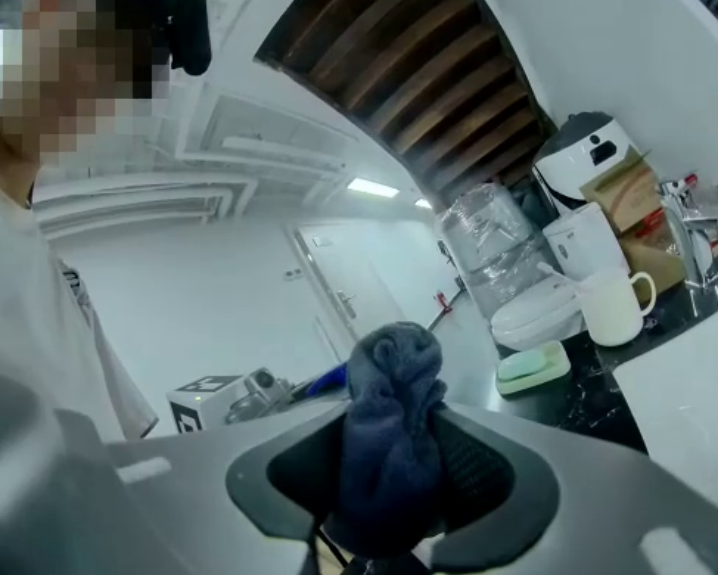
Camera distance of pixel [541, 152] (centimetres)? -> Estimated at 87.5 cm.
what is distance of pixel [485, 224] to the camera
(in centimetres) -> Maybe 111.9 cm.
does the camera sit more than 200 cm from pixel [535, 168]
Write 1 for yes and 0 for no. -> 0
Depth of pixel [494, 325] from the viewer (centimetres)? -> Its depth is about 92.9 cm.
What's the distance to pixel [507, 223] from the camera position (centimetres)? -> Somewhere near 105.4 cm.
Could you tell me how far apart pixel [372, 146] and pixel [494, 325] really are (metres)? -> Close to 2.369 m.
